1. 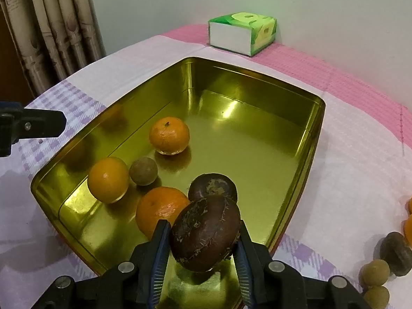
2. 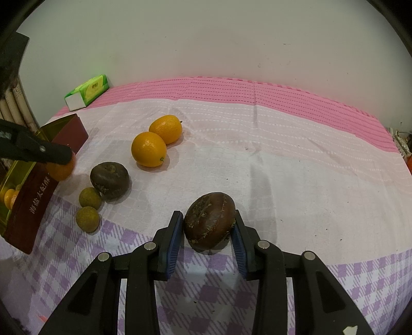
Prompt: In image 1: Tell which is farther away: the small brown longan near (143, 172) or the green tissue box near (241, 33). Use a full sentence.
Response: Seen from the camera, of the small brown longan near (143, 172) and the green tissue box near (241, 33) the further one is the green tissue box.

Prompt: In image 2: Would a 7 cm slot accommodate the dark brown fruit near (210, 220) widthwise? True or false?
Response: True.

